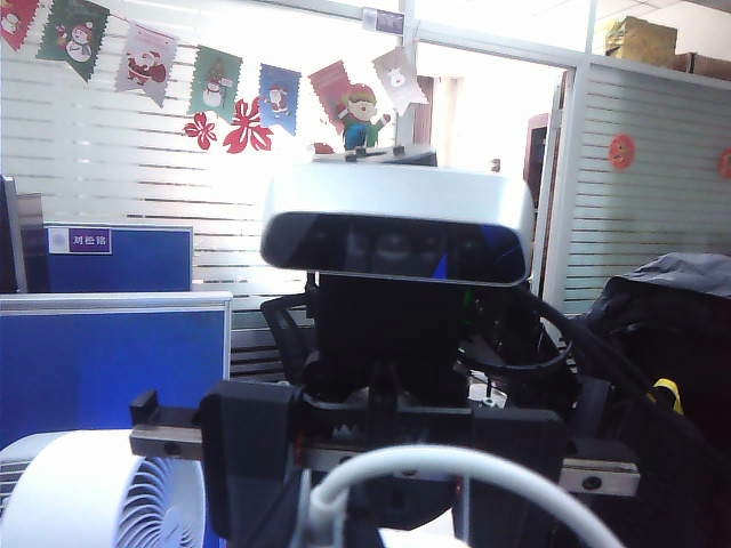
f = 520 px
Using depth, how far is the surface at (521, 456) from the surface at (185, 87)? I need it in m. Around 1.44 m.
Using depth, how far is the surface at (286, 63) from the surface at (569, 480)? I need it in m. Around 1.45 m.
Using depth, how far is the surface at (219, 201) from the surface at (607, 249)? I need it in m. Around 1.46 m.
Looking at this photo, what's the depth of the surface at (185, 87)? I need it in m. It's 1.37 m away.
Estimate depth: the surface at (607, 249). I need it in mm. That's 2029 mm.
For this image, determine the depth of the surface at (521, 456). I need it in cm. 16 cm or so.
